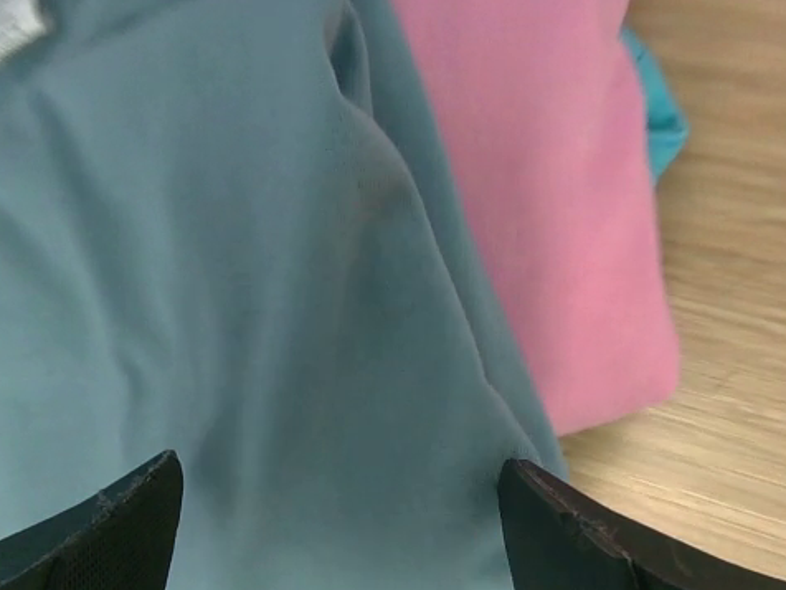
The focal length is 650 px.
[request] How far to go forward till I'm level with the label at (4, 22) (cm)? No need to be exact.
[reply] 11
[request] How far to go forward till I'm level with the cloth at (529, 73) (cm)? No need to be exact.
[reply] 8
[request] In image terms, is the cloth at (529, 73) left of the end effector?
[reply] Nope
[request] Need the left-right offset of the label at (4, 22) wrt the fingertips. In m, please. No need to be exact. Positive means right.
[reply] -0.09
